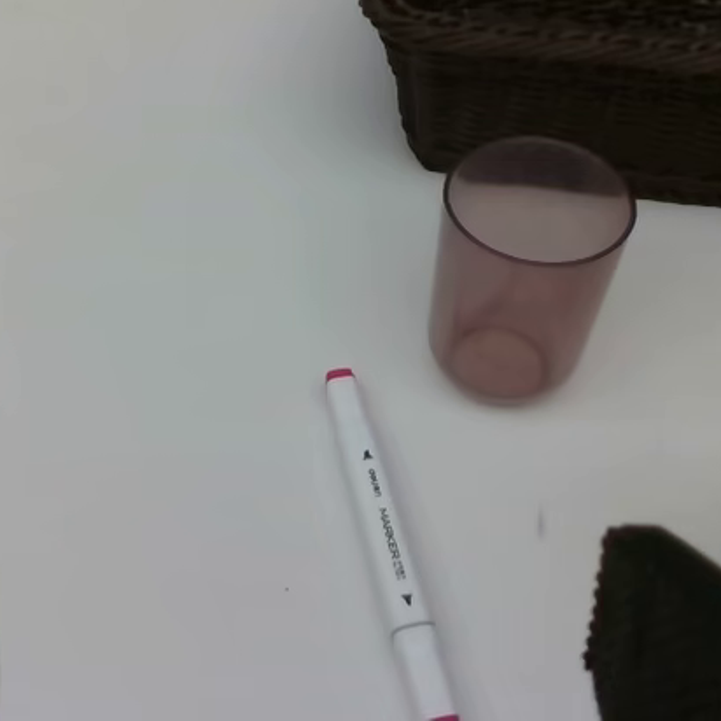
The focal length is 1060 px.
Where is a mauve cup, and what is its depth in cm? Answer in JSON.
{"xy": [532, 272], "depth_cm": 34.3}
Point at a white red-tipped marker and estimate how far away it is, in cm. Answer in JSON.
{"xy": [389, 531], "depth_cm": 36.1}
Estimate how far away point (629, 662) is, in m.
0.103
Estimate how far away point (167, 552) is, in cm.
37.0
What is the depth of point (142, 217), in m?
0.478
